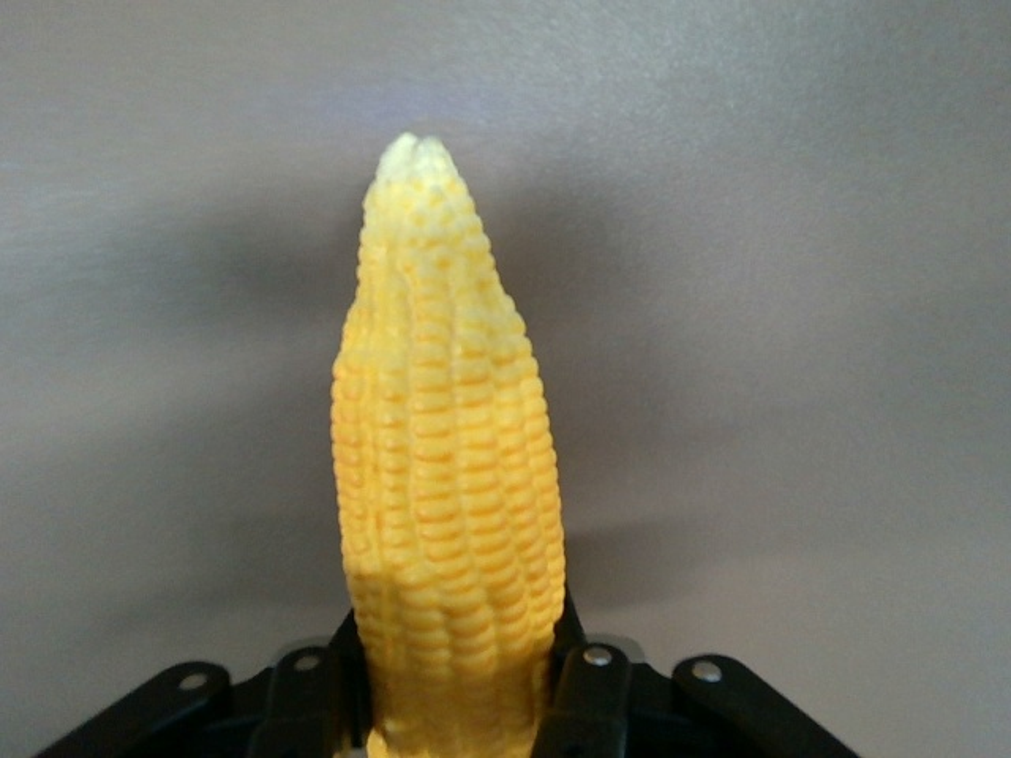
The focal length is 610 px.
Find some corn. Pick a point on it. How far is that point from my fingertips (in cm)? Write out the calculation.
Where the fingertips would meet: at (469, 604), depth ≈ 16.4 cm
Corn: at (444, 450), depth ≈ 10.9 cm
Ahead = object depth - fingertip depth = 10.9 - 16.4 = -5.5 cm
Right of the fingertips ≈ -0.1 cm
Down from the fingertips ≈ -4.7 cm
Straight-line distance = √(ahead² + right² + down²) = √((-5.5)² + (-0.1)² + (-4.7)²) = 7.2 cm
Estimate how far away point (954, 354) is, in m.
0.148
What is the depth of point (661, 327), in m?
0.144
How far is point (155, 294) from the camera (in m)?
0.139
